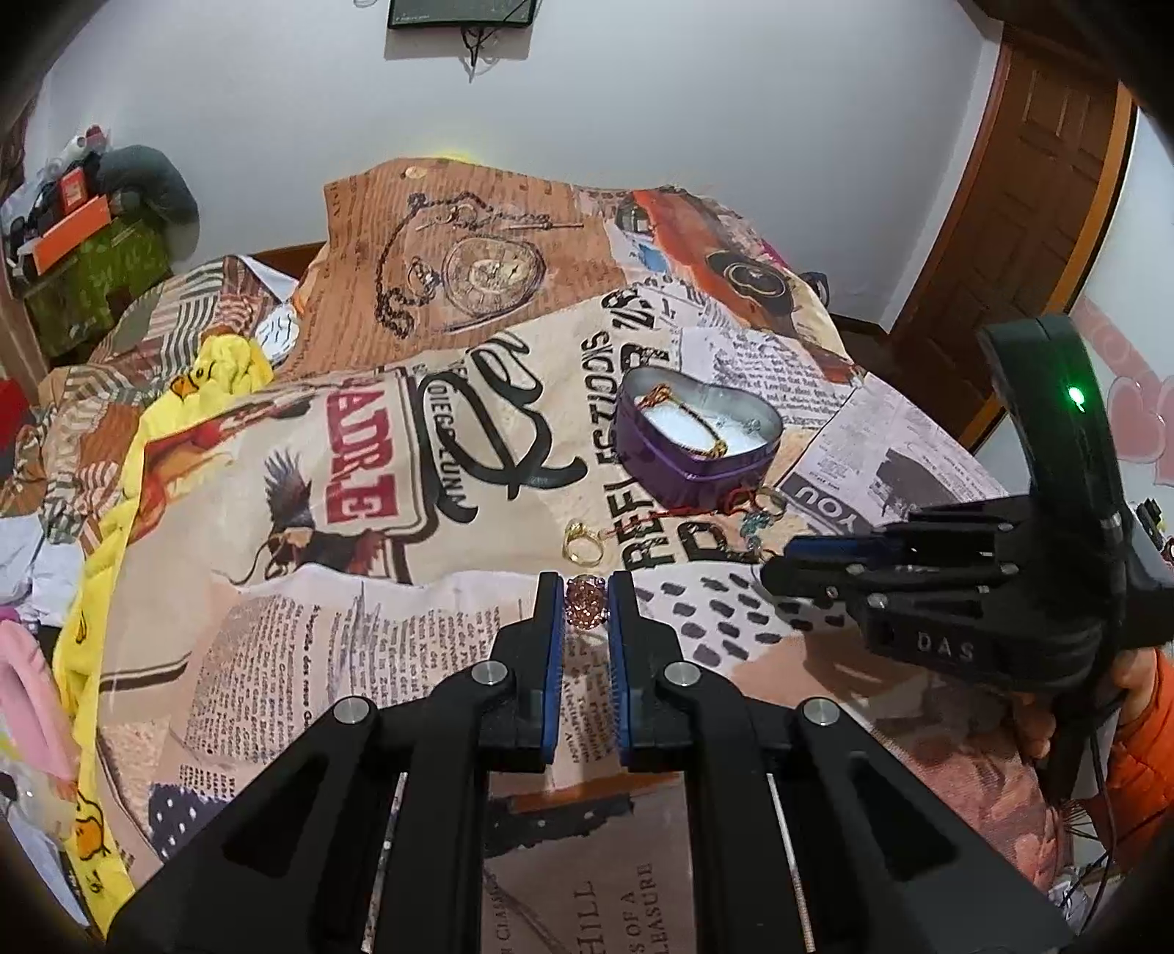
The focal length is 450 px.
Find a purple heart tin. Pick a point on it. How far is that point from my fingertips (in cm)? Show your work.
Where the fingertips would meet: at (586, 590), depth ≈ 13.1 cm
Purple heart tin: at (682, 478), depth ≈ 21.4 cm
Forward = object depth - fingertip depth = 21.4 - 13.1 = 8.3 cm
Right of the fingertips ≈ 4.6 cm
Down from the fingertips ≈ -3.2 cm
Total distance = √(forward² + right² + down²) = √(8.3² + 4.6² + (-3.2)²) = 10.0 cm
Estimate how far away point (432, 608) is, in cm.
16.9
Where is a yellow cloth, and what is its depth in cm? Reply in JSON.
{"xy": [230, 365], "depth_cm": 37.3}
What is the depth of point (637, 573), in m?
0.196
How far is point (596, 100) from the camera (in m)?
1.018
